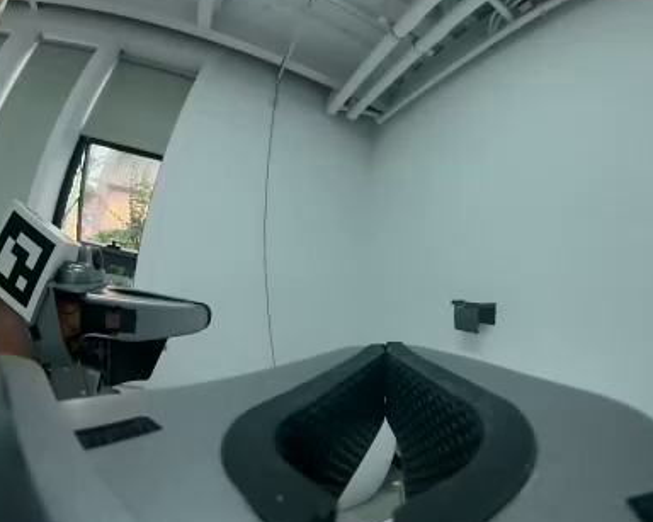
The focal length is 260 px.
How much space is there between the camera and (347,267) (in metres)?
1.962

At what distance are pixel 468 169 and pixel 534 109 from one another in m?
0.451

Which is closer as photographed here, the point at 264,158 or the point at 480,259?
the point at 480,259

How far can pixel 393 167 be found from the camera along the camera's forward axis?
1.767 metres

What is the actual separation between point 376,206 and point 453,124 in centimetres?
85.0

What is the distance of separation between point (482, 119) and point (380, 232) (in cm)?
103.8

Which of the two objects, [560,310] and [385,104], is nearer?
[560,310]

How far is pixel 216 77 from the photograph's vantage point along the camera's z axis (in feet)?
5.287

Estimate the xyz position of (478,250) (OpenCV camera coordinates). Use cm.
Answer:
(70.1, -3.0, 105.8)

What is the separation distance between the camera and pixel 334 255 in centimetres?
192.5

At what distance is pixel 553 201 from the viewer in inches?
28.69

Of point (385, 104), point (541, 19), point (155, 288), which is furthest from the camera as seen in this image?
point (385, 104)

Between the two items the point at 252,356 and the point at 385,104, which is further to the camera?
the point at 385,104

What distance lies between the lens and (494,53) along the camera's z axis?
3.144ft

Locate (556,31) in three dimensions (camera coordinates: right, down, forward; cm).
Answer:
(105.9, -108.3, 59.7)

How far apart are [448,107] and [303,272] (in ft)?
4.851

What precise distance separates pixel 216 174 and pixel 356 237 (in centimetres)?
110.5

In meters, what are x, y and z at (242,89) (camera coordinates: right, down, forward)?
(-0.697, -1.260, 1.693)

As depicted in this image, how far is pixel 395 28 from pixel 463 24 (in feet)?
2.107

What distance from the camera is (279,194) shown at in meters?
1.798

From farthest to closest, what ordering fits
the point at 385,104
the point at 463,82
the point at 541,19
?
the point at 385,104
the point at 463,82
the point at 541,19

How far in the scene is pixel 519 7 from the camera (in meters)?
0.684

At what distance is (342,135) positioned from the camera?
198.9 centimetres
